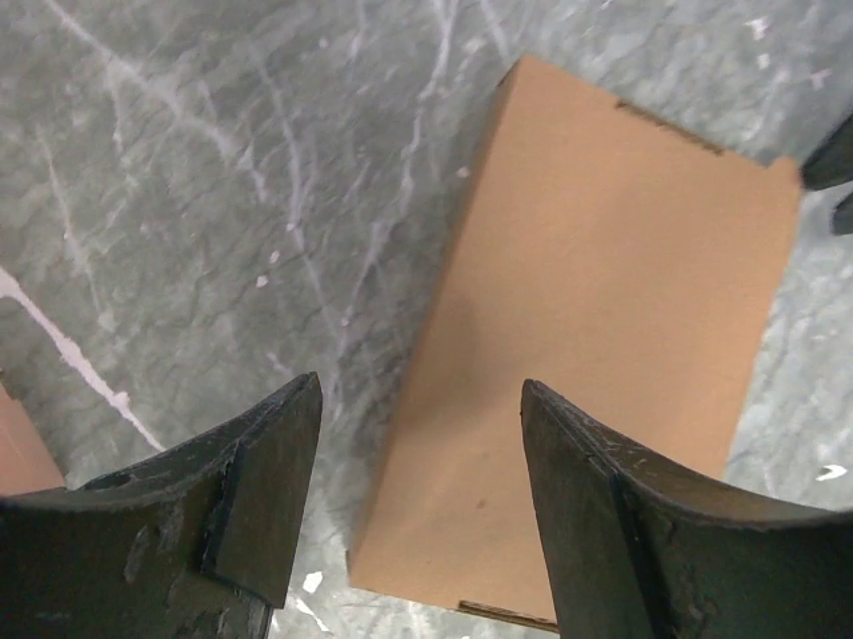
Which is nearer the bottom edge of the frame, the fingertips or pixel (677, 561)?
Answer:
Pixel (677, 561)
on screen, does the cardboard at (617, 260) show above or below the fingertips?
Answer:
Above
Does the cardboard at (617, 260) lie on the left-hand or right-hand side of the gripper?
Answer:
Right
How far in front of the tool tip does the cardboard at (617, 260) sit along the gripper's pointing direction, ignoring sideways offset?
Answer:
6.4 centimeters
